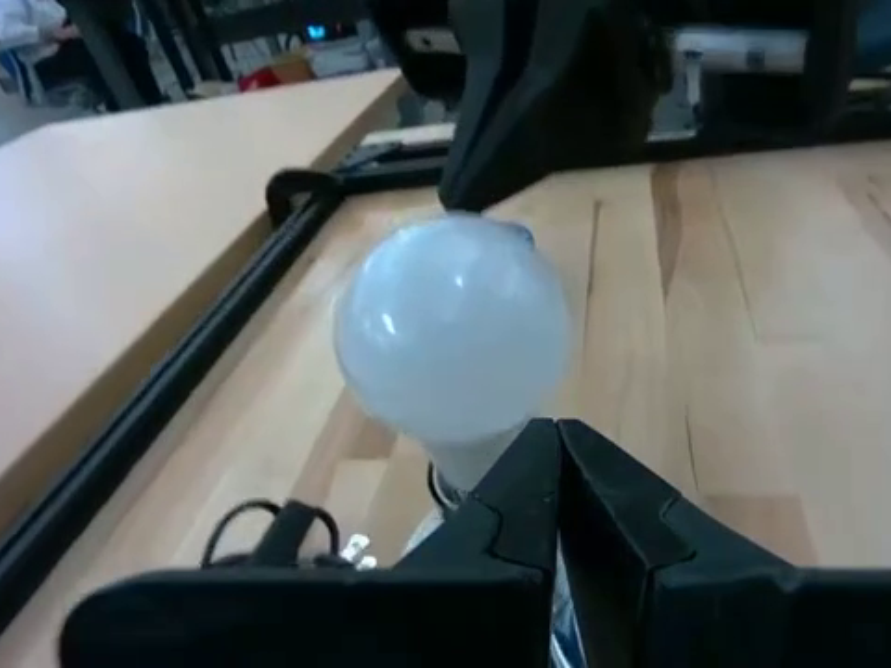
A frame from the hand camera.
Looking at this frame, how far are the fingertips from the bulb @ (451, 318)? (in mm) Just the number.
40
